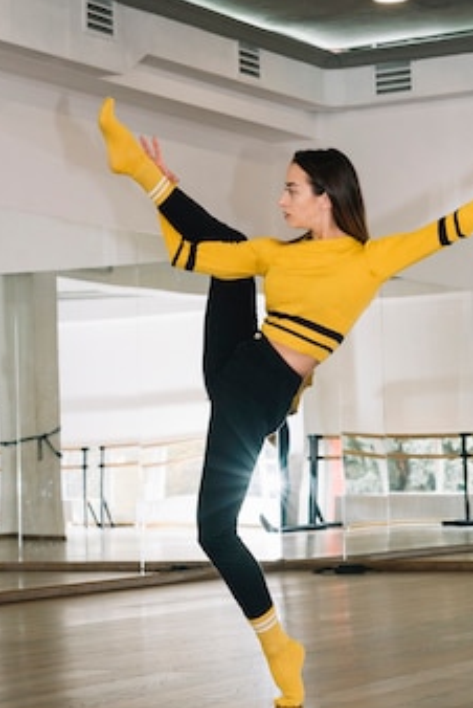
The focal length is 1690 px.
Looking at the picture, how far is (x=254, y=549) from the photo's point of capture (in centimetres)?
1072

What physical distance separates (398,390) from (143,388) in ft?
6.52

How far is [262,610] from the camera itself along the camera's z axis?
432 centimetres

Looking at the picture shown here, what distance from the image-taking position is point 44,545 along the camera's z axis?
930 centimetres

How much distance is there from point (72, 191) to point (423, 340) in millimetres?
2962

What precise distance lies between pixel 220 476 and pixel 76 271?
17.3 feet

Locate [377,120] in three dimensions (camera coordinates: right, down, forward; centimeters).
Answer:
(90, -149, 1076)

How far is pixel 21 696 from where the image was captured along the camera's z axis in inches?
189

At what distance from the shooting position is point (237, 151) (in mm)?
10731

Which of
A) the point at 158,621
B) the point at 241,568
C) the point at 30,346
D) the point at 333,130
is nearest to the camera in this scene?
the point at 241,568

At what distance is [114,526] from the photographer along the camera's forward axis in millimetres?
9821

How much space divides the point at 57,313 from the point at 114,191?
2.71ft

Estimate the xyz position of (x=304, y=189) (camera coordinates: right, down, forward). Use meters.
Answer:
(0.18, -0.43, 4.43)

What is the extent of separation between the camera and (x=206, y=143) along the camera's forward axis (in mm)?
10458

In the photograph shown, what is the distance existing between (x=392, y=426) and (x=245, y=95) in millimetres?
2425

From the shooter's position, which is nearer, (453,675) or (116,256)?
(453,675)

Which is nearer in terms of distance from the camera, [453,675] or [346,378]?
[453,675]

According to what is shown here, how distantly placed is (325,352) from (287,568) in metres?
6.52

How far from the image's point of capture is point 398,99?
416 inches

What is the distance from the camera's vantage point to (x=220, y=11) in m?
9.63

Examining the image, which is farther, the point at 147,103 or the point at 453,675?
the point at 147,103

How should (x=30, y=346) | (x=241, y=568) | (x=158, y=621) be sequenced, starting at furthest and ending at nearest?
(x=30, y=346)
(x=158, y=621)
(x=241, y=568)

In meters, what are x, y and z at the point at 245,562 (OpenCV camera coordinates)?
(0.02, 0.52, 4.31)
